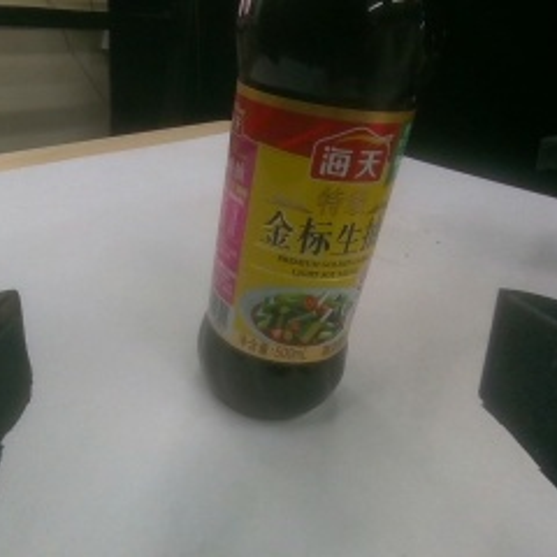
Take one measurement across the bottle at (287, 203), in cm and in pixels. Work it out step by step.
Real size: about 5.6 cm
Edges: (223, 195), (382, 215)
Size in the image = sqrt((382 - 223)^2 + (215 - 195)^2) = 160 px
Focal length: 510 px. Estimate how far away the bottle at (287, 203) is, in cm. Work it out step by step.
Depth = focal length * real size / size in the image = 510 * 5.6 / 160 = 17.9 cm
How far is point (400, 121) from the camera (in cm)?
15.7
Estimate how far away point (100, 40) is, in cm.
162.3
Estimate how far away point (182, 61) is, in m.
1.334
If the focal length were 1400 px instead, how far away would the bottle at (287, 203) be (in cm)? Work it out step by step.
Depth = focal length * real size / size in the image = 1400 * 5.6 / 160 = 49.0 cm
